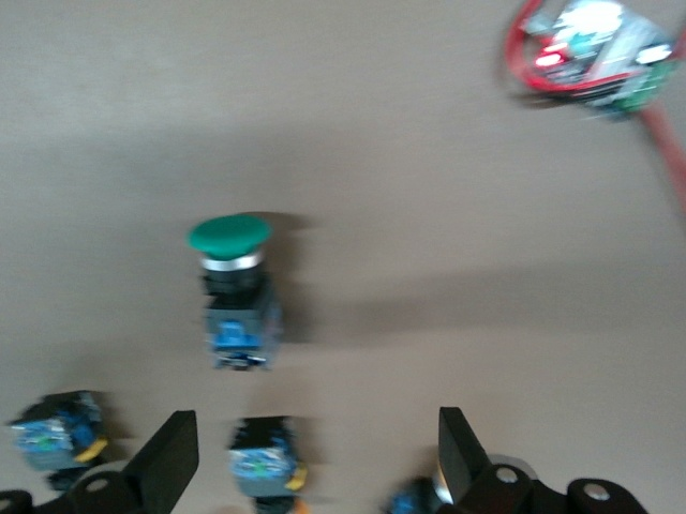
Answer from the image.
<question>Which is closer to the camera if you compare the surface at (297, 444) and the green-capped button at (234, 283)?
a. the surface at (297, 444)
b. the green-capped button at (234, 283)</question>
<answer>b.</answer>
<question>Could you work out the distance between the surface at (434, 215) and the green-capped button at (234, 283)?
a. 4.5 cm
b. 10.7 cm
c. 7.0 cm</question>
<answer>b.</answer>
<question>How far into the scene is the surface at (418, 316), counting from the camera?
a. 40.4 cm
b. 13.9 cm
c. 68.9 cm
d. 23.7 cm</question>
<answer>d.</answer>
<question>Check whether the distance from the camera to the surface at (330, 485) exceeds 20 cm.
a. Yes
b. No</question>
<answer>a.</answer>
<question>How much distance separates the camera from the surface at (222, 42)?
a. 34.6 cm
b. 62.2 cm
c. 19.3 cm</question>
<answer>c.</answer>
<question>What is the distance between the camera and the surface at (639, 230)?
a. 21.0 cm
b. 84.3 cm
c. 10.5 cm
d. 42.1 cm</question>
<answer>a.</answer>
